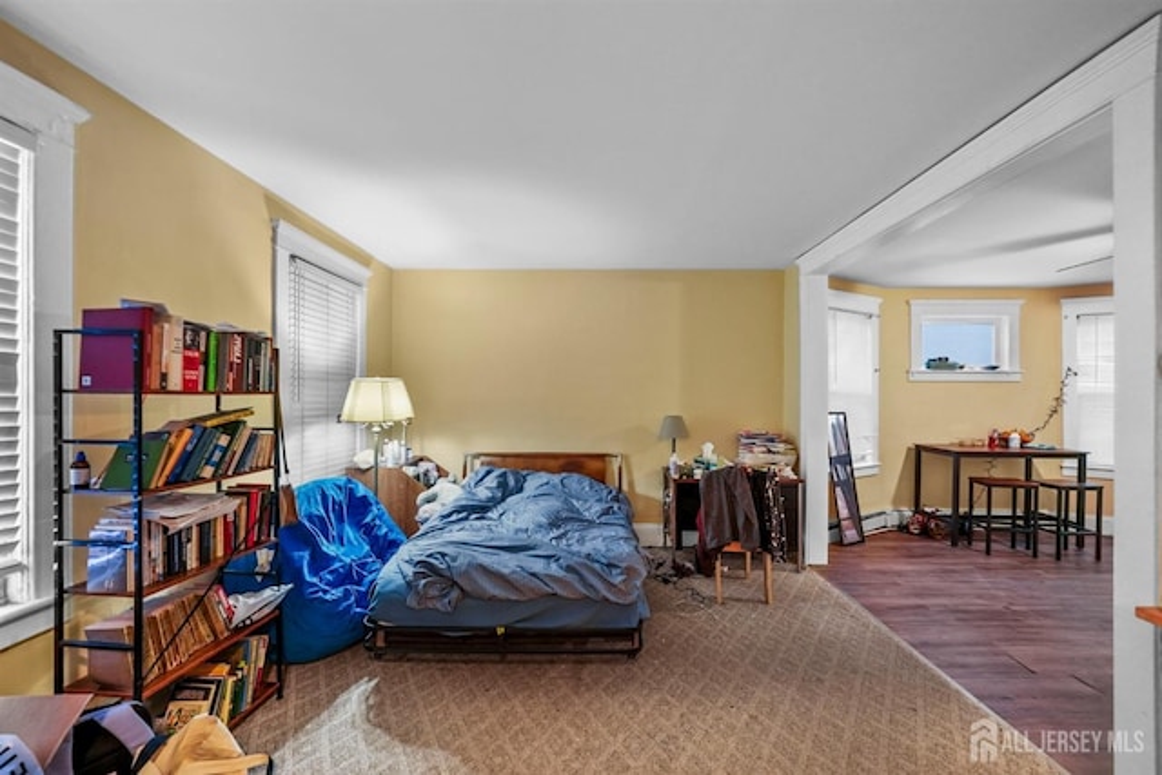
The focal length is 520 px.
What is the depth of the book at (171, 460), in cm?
188.5
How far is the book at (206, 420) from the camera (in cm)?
205.8
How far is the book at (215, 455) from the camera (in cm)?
205.9
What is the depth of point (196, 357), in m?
1.983
